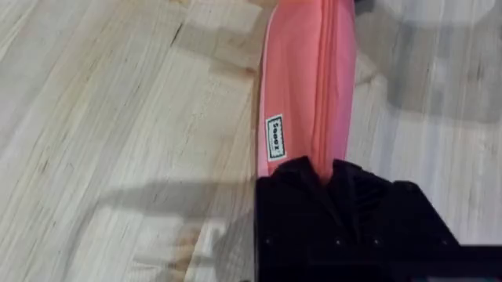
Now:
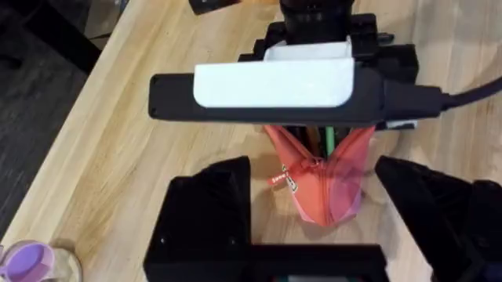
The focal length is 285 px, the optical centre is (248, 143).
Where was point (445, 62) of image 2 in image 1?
[438, 13]
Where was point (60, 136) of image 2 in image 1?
out of view
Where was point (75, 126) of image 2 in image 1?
out of view
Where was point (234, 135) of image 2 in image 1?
[163, 69]
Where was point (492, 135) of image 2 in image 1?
[481, 105]
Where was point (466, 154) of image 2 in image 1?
[456, 125]
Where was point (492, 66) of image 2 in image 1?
[483, 27]
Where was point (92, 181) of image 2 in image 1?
out of view
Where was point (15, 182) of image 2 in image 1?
out of view
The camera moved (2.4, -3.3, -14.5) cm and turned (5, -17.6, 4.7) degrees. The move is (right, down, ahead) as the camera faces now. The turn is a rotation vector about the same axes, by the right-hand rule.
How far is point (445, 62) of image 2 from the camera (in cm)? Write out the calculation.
In image 1: (438, 13)
Lens distortion: small
Corrected for the turn = (438, 13) rotated by (-5, 17.6, -4.7) degrees = (573, -15)
Shift in x = 573 - 445 = 128 px
Pixels from centre = 573 - 248 = 325 px
Depth = (focal length * move right - pixels from centre * move ahead) / shift = (285 * 2.4 - 325 * (-14.5)) / 128 = (684 - (-4712.5)) / 128 = 5396.5 / 128 = 42.2 cm
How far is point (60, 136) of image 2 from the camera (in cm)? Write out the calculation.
In image 1: out of view, so can't triangulate
Depth by eye: about 51.3 cm
